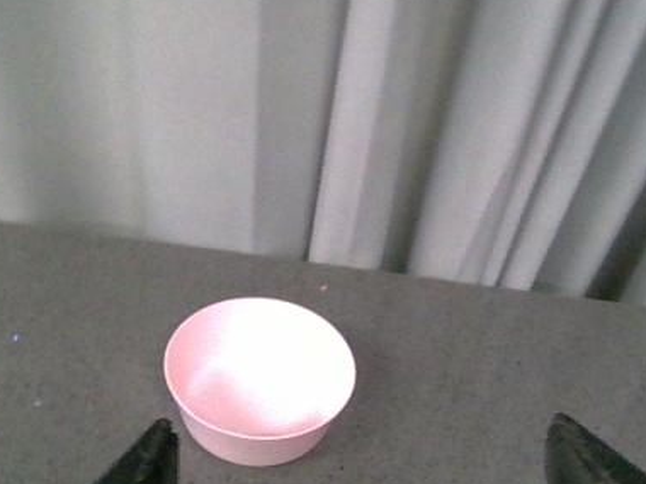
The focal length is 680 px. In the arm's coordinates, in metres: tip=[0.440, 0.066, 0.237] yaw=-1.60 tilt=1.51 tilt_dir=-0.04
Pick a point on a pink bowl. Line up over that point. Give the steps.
Pink bowl: pixel (259, 369)
Going straight down, the gripper lands: below the image
Error right in the image: about -0.005 m
Error up in the image: about 0.297 m
Image right, in the arm's axes = (cos(yaw), sin(yaw)) = (cos(-1.60), sin(-1.60)) = (-0.029, -1.000)
Image up, in the arm's axes = (-sin(yaw), cos(yaw)) = (1.000, -0.029)
Move = error right * image right + error up * image up = -0.005 * (-0.029, -1.000) + 0.297 * (1.000, -0.029) = (0.297, -0.004) m
Goal = tip + move = (0.440, 0.066) + (0.297, -0.004) = (0.737, 0.062) m
Length of the move = sqrt(0.297^2 + (-0.004)^2) = 0.297 m
Lined up to begin with (within 0.02 m)? 0.297 >= 0.02, so no
